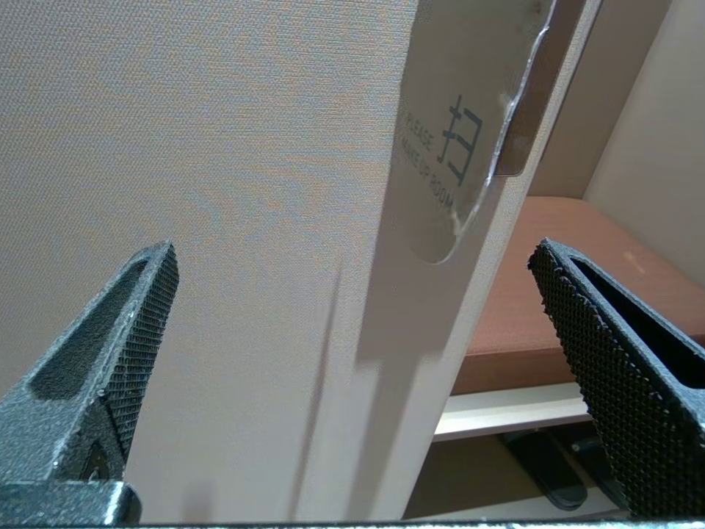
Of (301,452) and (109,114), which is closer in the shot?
(109,114)

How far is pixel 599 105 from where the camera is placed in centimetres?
102.6

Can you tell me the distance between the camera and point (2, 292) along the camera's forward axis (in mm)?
266

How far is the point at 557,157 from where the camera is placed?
3.536ft

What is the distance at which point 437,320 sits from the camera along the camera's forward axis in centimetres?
38.8

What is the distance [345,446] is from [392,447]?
0.172ft

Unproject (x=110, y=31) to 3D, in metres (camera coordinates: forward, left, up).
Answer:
(0.212, 0.111, 0.107)

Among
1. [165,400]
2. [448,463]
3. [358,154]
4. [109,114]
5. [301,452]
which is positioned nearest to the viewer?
[109,114]

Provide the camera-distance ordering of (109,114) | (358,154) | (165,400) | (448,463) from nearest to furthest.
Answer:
(109,114) < (358,154) < (165,400) < (448,463)

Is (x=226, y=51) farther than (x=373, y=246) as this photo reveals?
No

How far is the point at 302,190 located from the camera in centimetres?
28.6

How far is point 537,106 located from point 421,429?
31.9 centimetres

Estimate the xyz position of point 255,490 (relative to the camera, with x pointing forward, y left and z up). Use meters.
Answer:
(0.449, 0.093, -0.217)

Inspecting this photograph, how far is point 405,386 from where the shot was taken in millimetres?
424

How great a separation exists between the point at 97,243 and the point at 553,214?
98.4 cm

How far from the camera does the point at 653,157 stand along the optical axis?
986 mm

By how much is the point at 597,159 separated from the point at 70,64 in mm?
1132

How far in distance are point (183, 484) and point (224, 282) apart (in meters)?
0.224

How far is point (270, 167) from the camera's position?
27.3 centimetres

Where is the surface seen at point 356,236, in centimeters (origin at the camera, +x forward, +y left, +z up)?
(31.7, -0.2, 1.9)

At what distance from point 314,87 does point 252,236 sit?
0.316 ft

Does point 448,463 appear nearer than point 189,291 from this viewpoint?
No

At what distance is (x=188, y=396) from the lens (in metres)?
0.354
